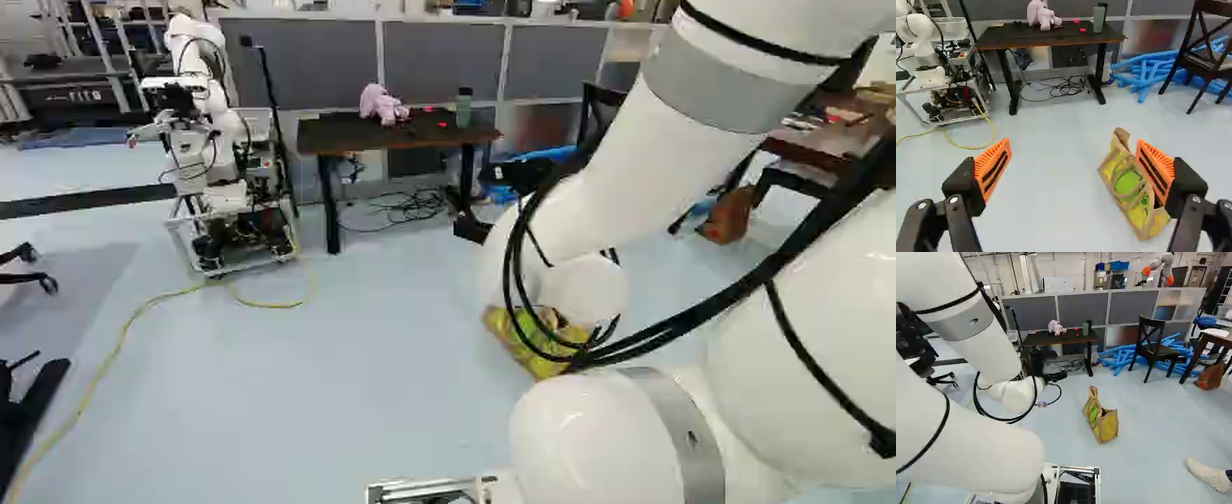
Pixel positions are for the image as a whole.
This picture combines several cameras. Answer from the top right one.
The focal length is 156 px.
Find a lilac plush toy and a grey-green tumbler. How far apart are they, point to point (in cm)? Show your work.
Lilac plush toy: pixel (1043, 15), depth: about 126.8 cm
Grey-green tumbler: pixel (1099, 17), depth: about 119.6 cm
Gap across the image: about 45.4 cm
Depth gap = 126.8 - 119.6 = 7.2 cm
Distance = sqrt(gap across the image^2 + depth gap^2) = sqrt(45.4^2 + 7.2^2) = 46.0 cm
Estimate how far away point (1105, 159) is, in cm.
100.3
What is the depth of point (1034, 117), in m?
1.46
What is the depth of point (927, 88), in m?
1.00
